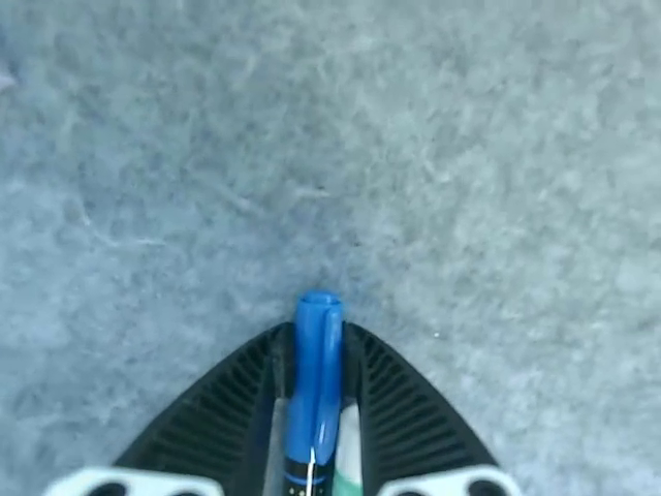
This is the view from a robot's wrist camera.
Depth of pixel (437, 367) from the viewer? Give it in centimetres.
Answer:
~11.6 cm
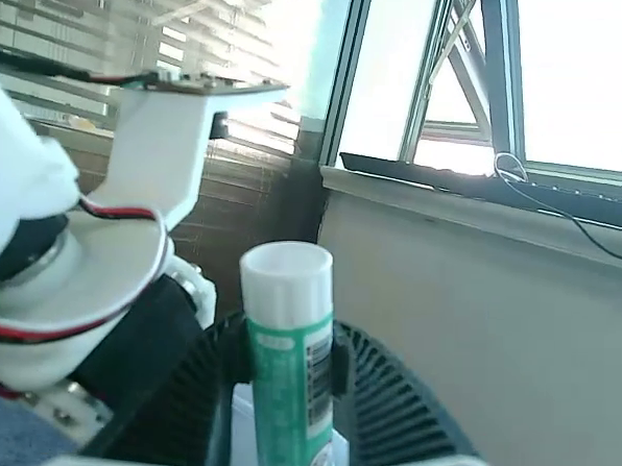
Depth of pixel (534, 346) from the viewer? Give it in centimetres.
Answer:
~49.8 cm
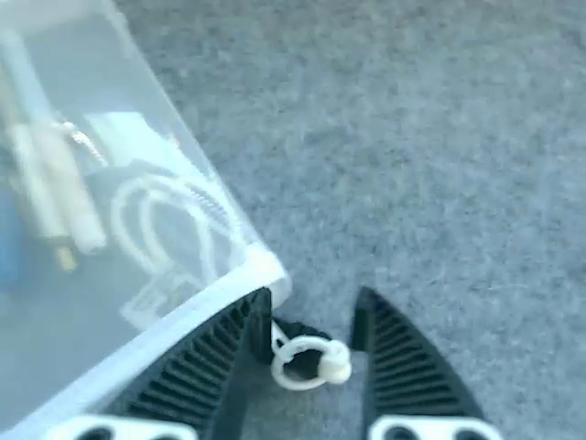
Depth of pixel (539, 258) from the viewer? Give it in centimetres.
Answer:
~17.6 cm
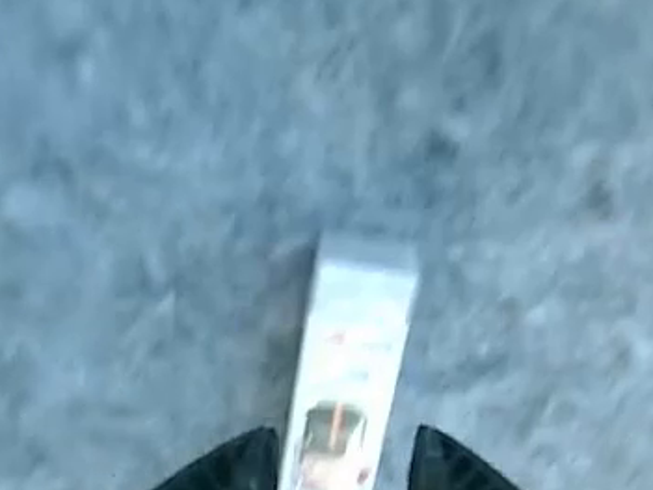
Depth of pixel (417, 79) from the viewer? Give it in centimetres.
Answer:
~12.9 cm
